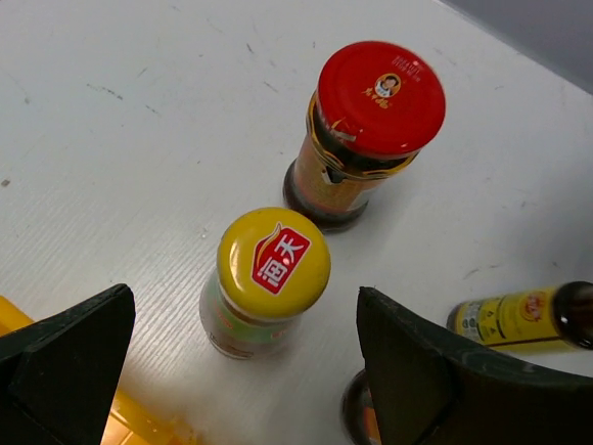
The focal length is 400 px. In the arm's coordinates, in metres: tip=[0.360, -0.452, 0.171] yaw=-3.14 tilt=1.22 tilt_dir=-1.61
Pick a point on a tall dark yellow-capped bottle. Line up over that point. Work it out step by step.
Tall dark yellow-capped bottle: at (548, 317)
Going straight down, the gripper lands at: (243, 294)
Offset right in the image ≈ 0.167 m
Offset up in the image ≈ 0.003 m
Image right, in the arm's axes = (cos(yaw), sin(yaw)) = (cos(-3.14), sin(-3.14)) = (-1.000, -0.002)
Image up, in the arm's axes = (-sin(yaw), cos(yaw)) = (0.002, -1.000)
Move = offset right × image right + offset up × image up = 0.167 × (-1.000, -0.002) + 0.003 × (0.002, -1.000) = (-0.167, -0.003) m
New position = tip + move = (0.360, -0.452) + (-0.167, -0.003) = (0.193, -0.455) m
Length of the move = √((-0.167)² + (-0.003)²) = 0.167 m
Lined up before the move (within 0.02 m)? 0.167 ≥ 0.02, so no
